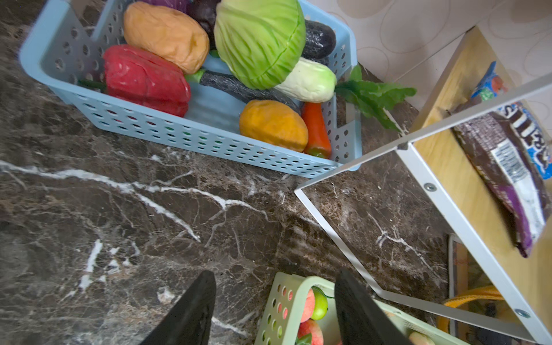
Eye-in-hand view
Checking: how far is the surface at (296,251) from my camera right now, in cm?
25.8
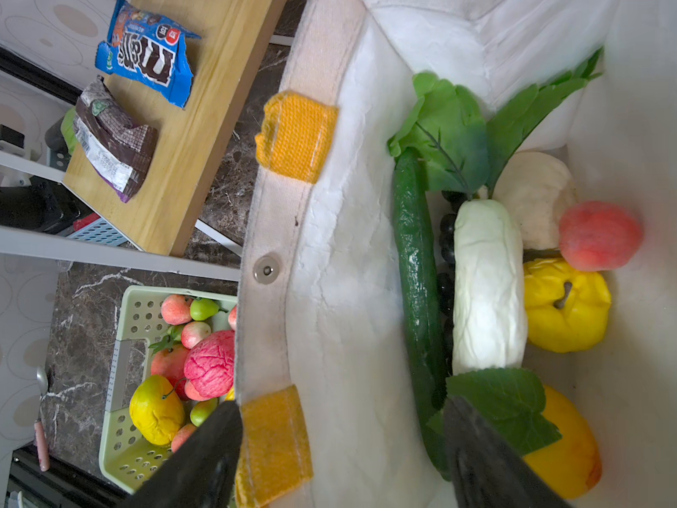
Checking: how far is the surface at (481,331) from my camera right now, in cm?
17.0
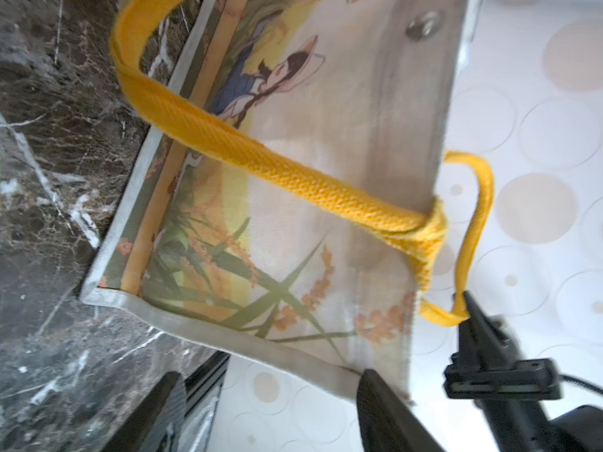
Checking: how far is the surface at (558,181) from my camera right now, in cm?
47.3
